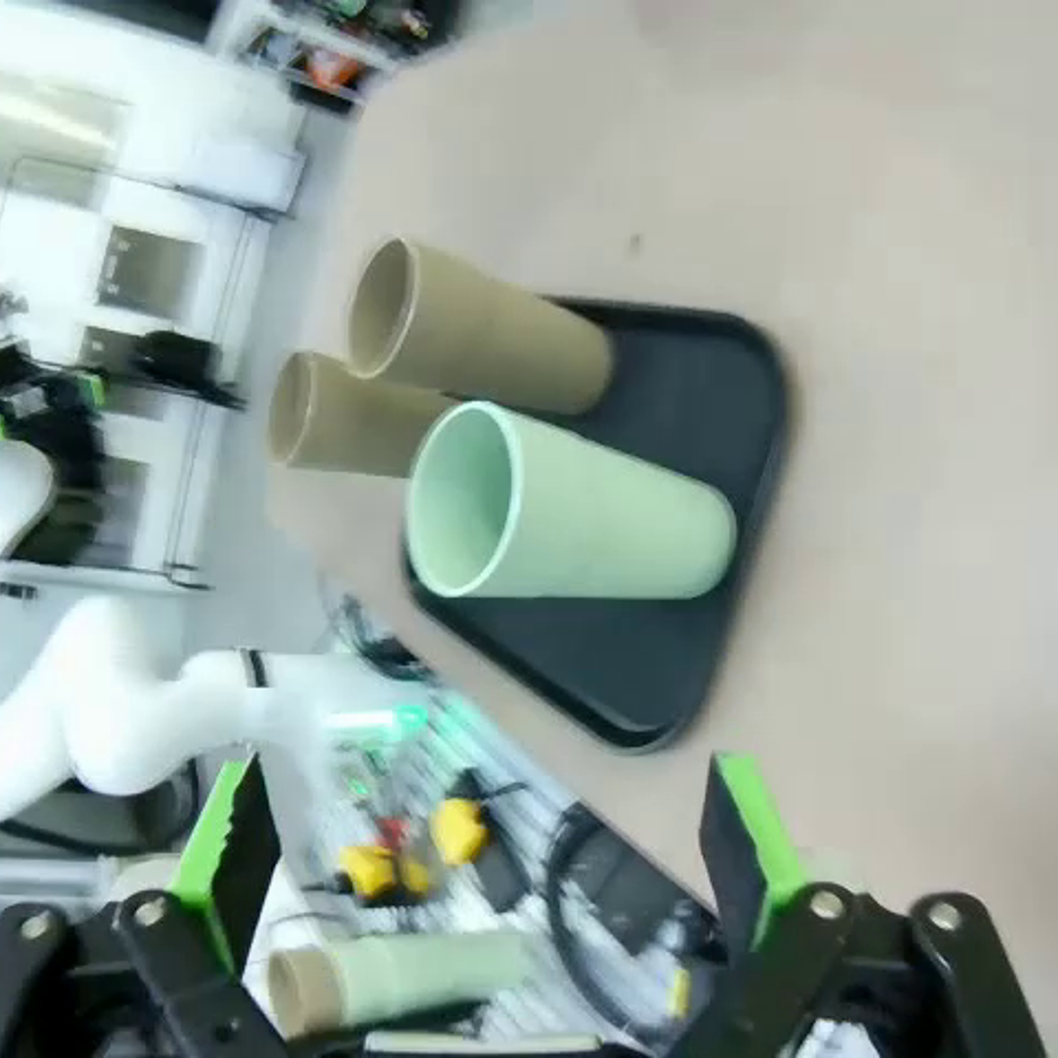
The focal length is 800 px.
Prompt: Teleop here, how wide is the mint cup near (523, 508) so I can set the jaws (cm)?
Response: ~7.5 cm.

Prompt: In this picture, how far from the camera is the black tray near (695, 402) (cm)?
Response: ~44.8 cm.

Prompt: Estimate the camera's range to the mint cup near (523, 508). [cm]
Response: ~31.9 cm.

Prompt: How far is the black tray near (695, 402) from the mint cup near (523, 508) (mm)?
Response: ~184 mm.

